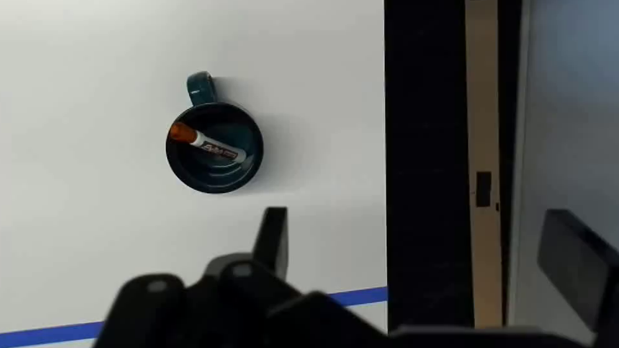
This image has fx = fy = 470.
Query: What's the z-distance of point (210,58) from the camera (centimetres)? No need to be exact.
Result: 58 cm
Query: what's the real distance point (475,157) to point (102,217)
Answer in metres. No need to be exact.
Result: 1.23 m
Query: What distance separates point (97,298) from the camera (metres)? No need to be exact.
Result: 0.64 m
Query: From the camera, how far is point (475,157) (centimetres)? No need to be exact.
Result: 153 cm
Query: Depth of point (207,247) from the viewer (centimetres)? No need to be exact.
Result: 64 cm
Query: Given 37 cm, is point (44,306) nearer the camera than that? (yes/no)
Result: no
